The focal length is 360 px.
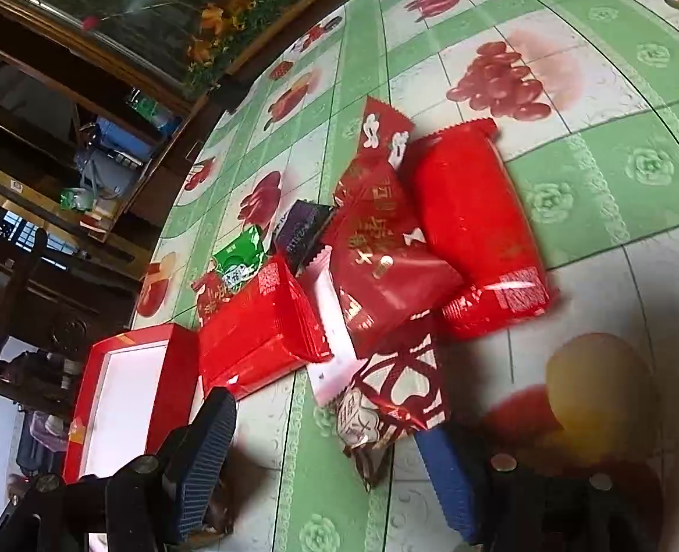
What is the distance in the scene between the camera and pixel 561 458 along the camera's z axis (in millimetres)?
79

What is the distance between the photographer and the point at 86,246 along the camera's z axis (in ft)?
6.03

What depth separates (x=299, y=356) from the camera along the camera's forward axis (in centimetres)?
15.0

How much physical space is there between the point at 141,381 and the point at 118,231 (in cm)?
195.5

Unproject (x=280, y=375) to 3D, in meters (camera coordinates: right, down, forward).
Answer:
(-0.028, 0.047, 0.163)

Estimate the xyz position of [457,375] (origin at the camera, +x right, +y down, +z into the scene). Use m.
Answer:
(0.041, 0.033, 0.115)

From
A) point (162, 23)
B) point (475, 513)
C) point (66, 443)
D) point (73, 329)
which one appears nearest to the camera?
point (475, 513)

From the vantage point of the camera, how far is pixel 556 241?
110 mm

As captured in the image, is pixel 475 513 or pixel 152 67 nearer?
pixel 475 513

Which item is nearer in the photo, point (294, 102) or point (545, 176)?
point (545, 176)

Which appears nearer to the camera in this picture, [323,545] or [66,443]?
[323,545]

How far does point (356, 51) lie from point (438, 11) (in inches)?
3.90

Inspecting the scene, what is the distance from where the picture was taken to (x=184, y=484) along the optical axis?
0.07 meters

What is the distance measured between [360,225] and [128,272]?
7.862ft

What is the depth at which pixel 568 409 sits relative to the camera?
0.09 metres

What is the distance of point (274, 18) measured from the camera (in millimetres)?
1000

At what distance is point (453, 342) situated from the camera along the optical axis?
12.2 centimetres

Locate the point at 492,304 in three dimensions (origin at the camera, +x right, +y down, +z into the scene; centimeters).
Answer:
(4.7, 0.8, 10.3)

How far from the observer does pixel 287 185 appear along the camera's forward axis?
269 mm

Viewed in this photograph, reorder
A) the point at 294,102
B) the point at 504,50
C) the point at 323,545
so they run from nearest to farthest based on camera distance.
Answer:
the point at 323,545 < the point at 504,50 < the point at 294,102

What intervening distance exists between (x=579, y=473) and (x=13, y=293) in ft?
2.97

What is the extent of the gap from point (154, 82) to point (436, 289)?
5.028ft

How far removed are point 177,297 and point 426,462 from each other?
0.31 meters
